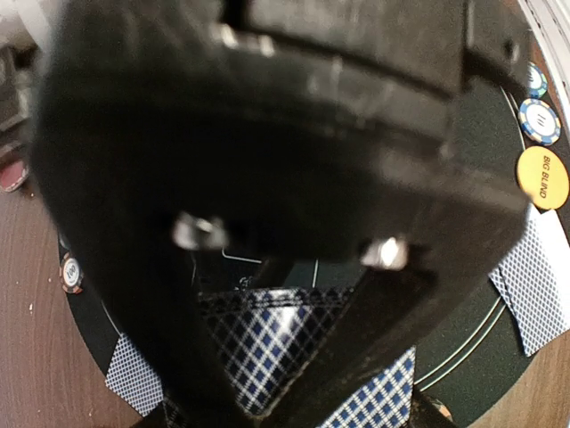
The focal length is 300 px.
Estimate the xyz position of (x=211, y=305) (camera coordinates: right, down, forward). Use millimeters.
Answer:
(-19, 20, 68)

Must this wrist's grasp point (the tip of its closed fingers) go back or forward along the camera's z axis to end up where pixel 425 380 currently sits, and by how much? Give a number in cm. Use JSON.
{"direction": "forward", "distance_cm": 6.6}

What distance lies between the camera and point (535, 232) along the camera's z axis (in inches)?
6.28

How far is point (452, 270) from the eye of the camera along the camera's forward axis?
3.7 cm

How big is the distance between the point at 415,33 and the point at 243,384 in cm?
7.7

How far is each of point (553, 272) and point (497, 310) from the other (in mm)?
53

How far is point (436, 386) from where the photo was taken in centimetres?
15.7

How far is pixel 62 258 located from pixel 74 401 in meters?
0.15

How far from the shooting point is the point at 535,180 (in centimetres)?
16.5

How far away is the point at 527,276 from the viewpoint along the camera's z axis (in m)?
0.16

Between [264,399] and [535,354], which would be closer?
[264,399]

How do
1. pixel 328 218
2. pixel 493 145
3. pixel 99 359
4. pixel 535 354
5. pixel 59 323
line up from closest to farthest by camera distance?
pixel 328 218 < pixel 535 354 < pixel 493 145 < pixel 99 359 < pixel 59 323

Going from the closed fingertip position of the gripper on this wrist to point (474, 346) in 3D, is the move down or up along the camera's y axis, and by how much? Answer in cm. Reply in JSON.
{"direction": "down", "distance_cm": 2.6}

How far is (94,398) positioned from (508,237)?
12.50 inches

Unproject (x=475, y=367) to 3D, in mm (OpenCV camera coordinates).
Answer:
(118, 93, 154)

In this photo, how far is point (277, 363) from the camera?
67mm

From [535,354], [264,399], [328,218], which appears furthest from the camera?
[535,354]

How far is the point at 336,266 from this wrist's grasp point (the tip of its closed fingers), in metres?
0.10

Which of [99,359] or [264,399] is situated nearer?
[264,399]

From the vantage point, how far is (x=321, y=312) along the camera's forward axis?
0.228ft

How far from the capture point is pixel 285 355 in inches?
2.65

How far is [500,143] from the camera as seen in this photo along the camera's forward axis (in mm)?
179

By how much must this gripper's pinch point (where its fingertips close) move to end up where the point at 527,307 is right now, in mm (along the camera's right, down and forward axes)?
(155, 3, 59)

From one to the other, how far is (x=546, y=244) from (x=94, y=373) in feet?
1.25

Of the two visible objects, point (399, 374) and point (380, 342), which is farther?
point (399, 374)

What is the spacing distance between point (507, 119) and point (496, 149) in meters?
0.03

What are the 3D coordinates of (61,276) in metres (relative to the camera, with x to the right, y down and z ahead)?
(-0.222, 0.052, 0.227)
